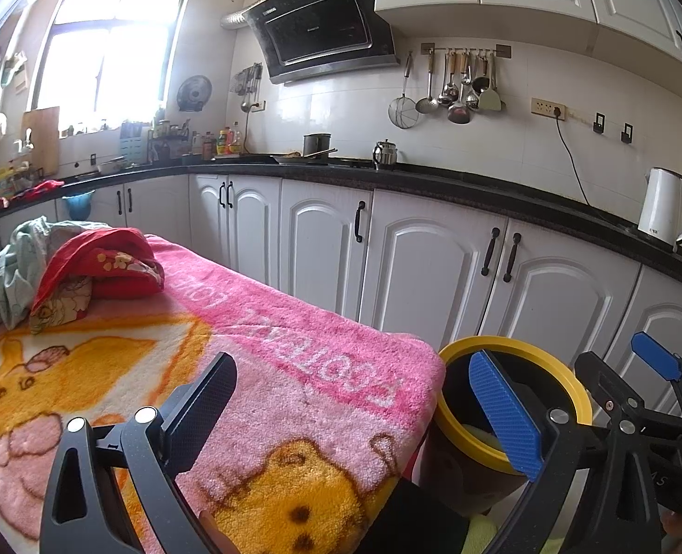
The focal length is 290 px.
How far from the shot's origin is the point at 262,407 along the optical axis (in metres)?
0.240

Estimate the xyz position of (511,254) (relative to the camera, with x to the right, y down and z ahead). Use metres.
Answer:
(0.419, -0.055, 0.615)

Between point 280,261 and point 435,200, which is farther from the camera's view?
point 280,261

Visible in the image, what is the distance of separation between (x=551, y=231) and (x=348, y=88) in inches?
51.10

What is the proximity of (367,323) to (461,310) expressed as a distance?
338 mm

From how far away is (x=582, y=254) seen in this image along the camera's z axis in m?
0.506

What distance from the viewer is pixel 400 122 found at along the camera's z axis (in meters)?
1.215

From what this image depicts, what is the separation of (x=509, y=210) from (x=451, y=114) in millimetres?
756

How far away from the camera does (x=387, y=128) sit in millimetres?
1280

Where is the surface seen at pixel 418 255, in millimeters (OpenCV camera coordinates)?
(220, -62, 791)

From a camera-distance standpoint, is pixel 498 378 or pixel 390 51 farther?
pixel 390 51

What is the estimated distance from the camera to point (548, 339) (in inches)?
23.89

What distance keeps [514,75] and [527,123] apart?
0.237 metres

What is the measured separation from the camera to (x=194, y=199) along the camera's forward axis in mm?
1485

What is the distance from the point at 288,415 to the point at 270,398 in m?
0.028

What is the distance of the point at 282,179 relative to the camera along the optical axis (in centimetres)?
102.7

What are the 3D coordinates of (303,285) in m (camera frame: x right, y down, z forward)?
(-0.147, 0.031, 1.114)

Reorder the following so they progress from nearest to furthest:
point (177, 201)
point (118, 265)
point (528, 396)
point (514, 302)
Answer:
point (528, 396) → point (118, 265) → point (514, 302) → point (177, 201)

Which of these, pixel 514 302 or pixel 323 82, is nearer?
pixel 514 302

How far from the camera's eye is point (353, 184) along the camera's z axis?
0.849 metres

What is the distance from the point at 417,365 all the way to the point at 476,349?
0.623ft

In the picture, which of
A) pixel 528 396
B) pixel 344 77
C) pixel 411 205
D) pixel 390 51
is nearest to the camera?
pixel 528 396

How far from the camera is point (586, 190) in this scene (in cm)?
80.5
